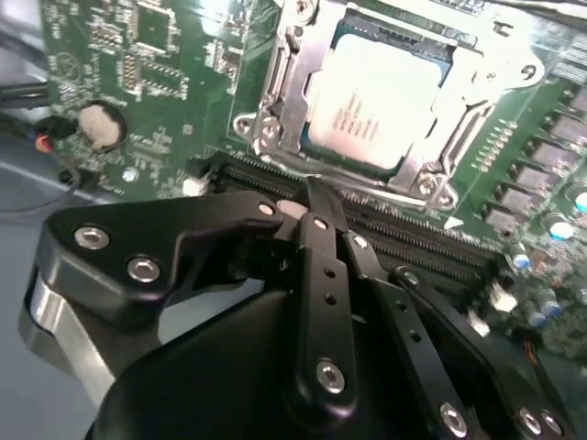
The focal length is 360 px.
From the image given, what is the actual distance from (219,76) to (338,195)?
0.074m

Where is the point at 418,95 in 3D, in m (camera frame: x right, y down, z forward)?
(0.047, -0.045, 0.133)

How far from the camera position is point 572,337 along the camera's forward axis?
7.30 inches

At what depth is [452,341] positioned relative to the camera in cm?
10.2

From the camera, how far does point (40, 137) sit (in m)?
0.165

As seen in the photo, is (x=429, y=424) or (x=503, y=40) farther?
(x=503, y=40)

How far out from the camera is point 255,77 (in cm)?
14.9

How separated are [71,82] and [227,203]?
120 millimetres

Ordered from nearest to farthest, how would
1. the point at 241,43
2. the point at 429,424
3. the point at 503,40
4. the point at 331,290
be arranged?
1. the point at 429,424
2. the point at 331,290
3. the point at 503,40
4. the point at 241,43

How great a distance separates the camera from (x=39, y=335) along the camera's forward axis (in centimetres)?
7.8

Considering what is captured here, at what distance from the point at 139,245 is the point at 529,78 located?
139 millimetres

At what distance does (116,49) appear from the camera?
0.509 feet

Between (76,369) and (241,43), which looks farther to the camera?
(241,43)

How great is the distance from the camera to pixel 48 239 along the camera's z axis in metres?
0.069

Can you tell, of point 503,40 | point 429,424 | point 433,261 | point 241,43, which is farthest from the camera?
point 433,261

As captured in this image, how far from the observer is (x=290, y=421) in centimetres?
6.1

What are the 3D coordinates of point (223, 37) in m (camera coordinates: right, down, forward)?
(-0.027, -0.072, 0.143)

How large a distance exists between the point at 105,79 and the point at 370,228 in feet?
0.459

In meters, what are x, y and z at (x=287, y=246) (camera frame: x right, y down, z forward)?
(-0.001, 0.009, 0.115)

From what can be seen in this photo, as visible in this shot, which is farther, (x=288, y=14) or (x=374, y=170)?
(x=374, y=170)

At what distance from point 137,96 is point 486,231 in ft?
0.560

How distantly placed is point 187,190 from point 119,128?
0.151ft

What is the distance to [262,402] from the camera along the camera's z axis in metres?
0.063
